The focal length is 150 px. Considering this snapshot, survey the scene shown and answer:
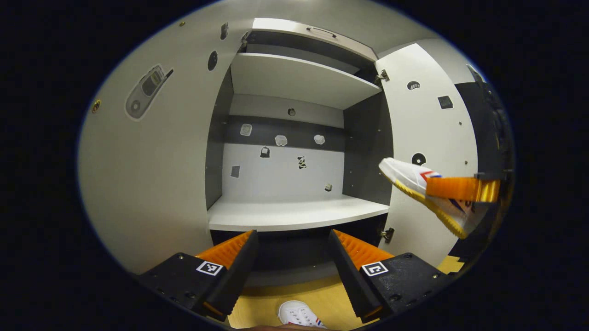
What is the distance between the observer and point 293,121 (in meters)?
0.529

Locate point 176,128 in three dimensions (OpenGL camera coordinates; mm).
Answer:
(-116, 43, -106)

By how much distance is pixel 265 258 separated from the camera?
0.345m

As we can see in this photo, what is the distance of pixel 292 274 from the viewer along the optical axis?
277 millimetres

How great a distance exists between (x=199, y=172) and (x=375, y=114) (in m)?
0.520

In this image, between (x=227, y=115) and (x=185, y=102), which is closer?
(x=185, y=102)

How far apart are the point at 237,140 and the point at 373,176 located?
0.479 m

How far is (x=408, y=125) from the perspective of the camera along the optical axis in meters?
0.291

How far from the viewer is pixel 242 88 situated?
42.4 cm

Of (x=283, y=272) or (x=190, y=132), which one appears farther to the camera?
(x=283, y=272)

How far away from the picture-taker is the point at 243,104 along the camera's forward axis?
470mm

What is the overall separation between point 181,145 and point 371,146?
506 mm

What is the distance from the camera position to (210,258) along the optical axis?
3.04 inches

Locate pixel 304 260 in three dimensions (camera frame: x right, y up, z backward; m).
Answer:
(0.032, -0.307, -0.343)

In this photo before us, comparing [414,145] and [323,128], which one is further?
[323,128]

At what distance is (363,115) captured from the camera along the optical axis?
0.474m

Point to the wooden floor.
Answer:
[271,303]

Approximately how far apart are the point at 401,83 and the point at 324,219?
482mm
